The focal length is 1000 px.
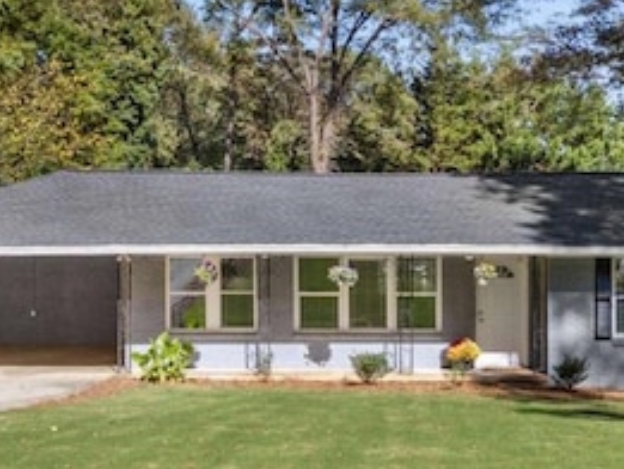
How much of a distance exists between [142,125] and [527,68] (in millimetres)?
15840

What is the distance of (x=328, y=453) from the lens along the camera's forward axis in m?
9.96

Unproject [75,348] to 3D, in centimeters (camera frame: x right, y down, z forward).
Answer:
(-511, 247, 2173)

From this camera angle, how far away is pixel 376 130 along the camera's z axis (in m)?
39.2

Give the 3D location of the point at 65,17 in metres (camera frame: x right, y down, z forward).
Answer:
(-8.49, -7.45, 35.17)

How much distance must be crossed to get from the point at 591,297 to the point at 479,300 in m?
2.26

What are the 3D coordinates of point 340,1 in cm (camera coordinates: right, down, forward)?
(110, -877, 3809)

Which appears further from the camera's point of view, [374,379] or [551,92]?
[551,92]

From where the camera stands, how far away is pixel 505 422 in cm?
1233

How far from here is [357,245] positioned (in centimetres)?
1677

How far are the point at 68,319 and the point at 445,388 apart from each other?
32.0 ft

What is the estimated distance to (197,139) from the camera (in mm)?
42215

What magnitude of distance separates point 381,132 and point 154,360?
2350 centimetres

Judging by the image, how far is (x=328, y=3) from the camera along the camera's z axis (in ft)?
126

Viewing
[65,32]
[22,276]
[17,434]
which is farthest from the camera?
[65,32]

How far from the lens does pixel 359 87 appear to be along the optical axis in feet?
130

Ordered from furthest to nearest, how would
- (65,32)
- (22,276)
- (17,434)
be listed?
(65,32)
(22,276)
(17,434)

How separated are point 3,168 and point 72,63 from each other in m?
5.39

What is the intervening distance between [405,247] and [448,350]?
2345 millimetres

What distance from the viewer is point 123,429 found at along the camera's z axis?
1148 centimetres

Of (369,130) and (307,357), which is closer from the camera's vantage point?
(307,357)

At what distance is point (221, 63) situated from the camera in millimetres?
39684
